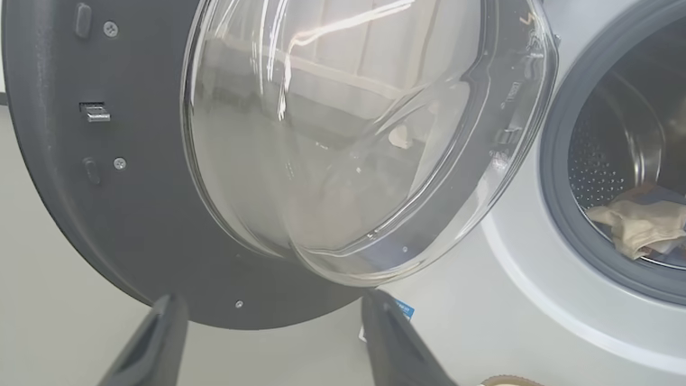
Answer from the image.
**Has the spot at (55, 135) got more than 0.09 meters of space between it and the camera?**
yes

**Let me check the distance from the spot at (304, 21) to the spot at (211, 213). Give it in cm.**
Somewhere around 13.8 centimeters.

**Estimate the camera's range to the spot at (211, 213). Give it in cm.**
About 29.9 centimeters from the camera.

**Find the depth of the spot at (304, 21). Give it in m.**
About 0.264 meters from the camera.

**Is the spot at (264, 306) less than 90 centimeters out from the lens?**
yes

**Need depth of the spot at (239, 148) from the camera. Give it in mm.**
I'd estimate 277 millimeters.

